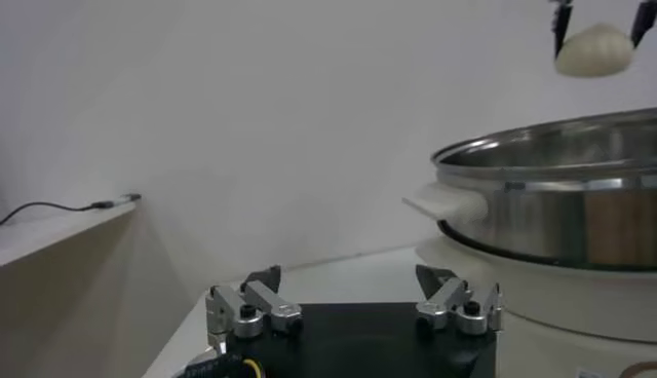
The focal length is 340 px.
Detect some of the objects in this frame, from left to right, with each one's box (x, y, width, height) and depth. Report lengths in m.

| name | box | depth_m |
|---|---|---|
| white shelf | [0, 202, 136, 64] | 0.468 |
| white electric cooker base | [417, 236, 240, 142] | 0.254 |
| stainless steel pot | [432, 108, 225, 162] | 0.214 |

